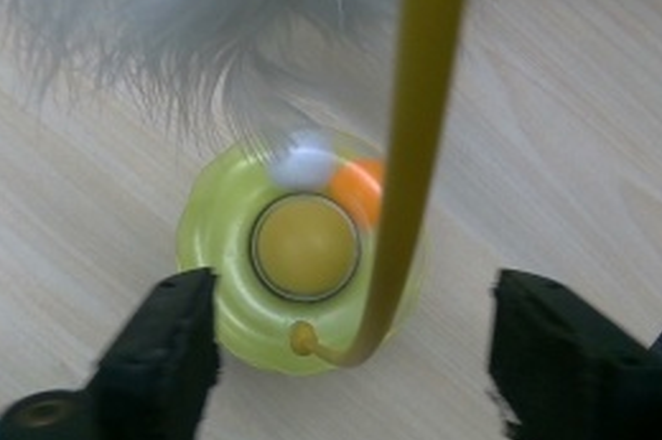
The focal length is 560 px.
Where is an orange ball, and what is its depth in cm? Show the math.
Location: (362, 186)
Opposite edges: (352, 218), (359, 160)
Apparent span = sqrt((359 - 352)**2 + (218 - 160)**2) = 58 px
Real span ~ 1.9 cm
Depth = focal length * real span / apparent span = 560 * 1.9 / 58 = 18.3 cm
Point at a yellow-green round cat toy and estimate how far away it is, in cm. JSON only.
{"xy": [296, 268], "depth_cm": 17.9}
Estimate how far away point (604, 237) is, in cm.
24.9
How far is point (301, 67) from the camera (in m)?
0.237
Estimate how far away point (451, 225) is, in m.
0.243
